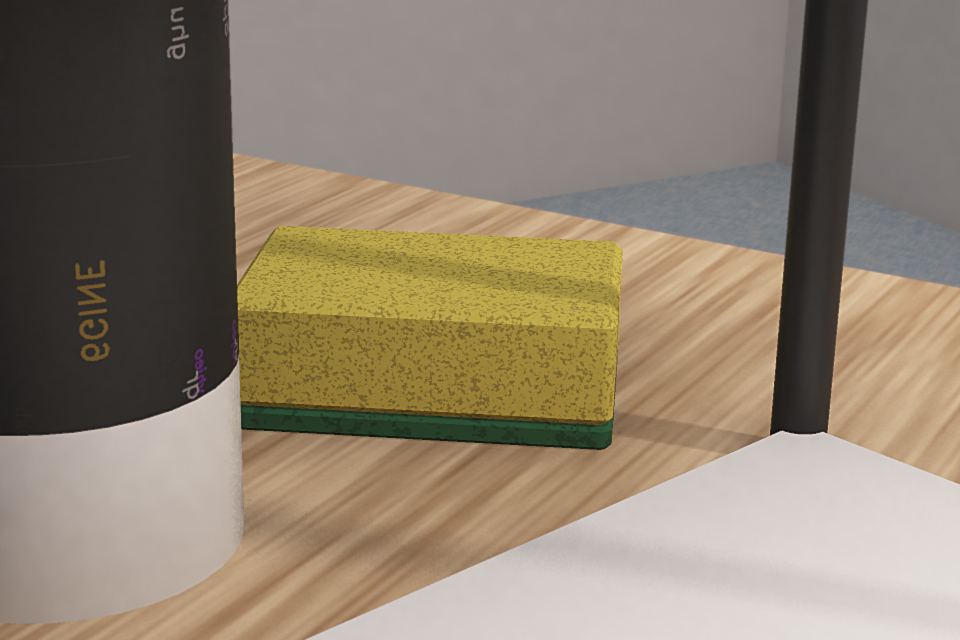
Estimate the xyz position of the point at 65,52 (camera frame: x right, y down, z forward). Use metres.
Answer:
(-0.072, -0.046, 0.316)

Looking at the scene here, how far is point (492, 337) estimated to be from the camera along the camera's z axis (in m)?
0.423

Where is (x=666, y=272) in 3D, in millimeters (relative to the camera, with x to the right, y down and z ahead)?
(57, -14, 552)

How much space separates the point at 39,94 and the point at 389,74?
3107 millimetres

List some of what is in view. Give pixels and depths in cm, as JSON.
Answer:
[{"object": "sponge", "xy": [431, 337], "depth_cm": 42.5}]

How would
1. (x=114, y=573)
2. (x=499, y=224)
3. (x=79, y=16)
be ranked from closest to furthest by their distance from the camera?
(x=79, y=16) < (x=114, y=573) < (x=499, y=224)

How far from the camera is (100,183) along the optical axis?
1.070ft

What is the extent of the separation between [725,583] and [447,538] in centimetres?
6.4

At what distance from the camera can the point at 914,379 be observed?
18.76 inches

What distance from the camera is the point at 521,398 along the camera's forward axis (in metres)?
0.428

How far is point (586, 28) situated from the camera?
3583 millimetres

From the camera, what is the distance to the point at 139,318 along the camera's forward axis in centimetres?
33.9

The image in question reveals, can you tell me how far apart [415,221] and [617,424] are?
0.553 ft

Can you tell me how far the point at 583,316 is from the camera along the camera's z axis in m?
0.422

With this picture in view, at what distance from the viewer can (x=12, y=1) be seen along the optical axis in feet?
1.017

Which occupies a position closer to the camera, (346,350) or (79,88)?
(79,88)

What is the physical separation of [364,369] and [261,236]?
0.520 feet

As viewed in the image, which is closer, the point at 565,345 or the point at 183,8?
the point at 183,8
